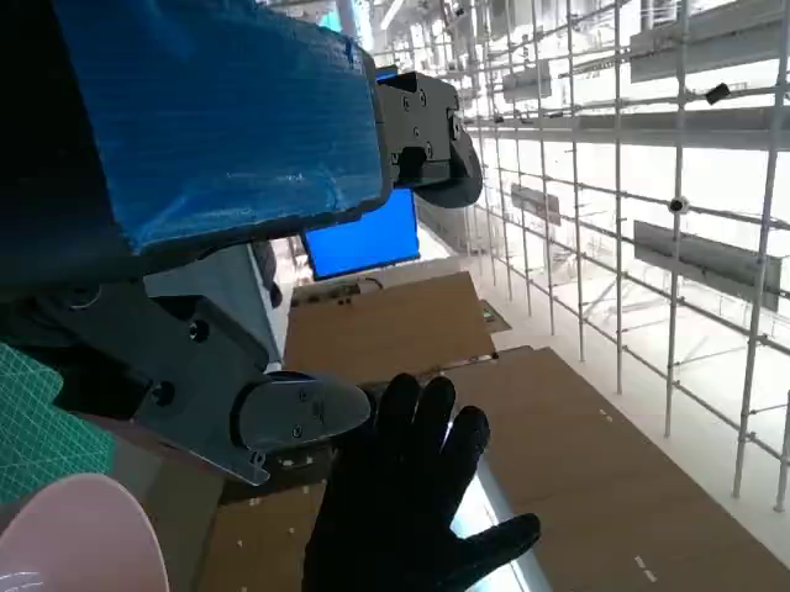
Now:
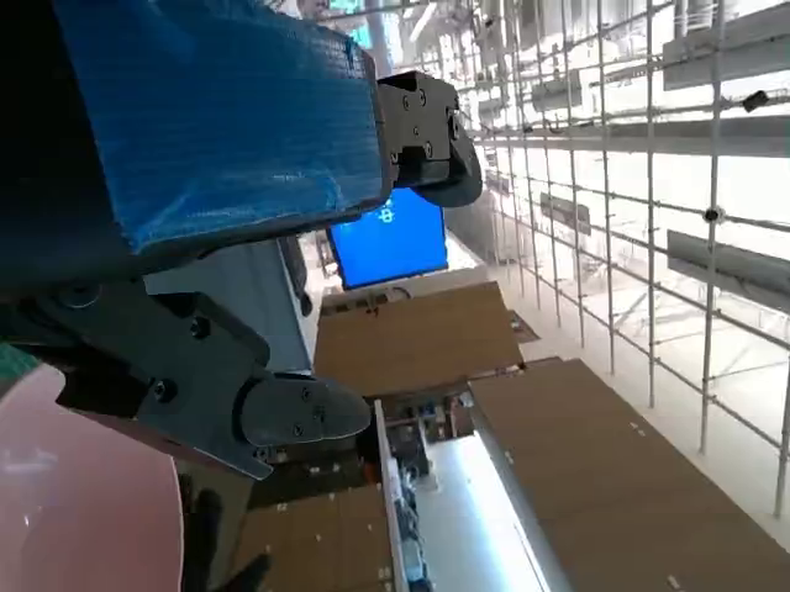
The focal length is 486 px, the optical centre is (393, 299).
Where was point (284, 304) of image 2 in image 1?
[253, 296]
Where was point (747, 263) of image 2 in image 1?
[709, 252]
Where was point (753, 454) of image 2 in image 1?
[714, 437]
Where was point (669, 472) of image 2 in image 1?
[636, 456]
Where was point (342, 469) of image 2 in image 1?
[315, 461]
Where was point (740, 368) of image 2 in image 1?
[702, 354]
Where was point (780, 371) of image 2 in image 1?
[739, 356]
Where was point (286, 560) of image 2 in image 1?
[260, 555]
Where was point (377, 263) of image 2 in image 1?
[348, 253]
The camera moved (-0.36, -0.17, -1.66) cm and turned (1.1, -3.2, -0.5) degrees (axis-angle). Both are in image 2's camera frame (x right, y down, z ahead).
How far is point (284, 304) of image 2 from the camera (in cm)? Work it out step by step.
Same point in image 1: (253, 296)
Lens distortion: small
Corrected for the turn = (253, 296) rotated by (-1.1, 3.2, 0.5) degrees = (282, 304)
Parallax in x = 282 − 284 = -2 px, too small to triangulate
Estimated depth ≈ 115.3 cm
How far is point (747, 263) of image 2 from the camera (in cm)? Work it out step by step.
Same point in image 1: (709, 252)
Lens distortion: small
Corrected for the turn = (709, 252) rotated by (-1.1, 3.2, 0.5) degrees = (749, 263)
Parallax in x = 749 − 747 = 2 px, too small to triangulate
Estimated depth ≈ 274.4 cm
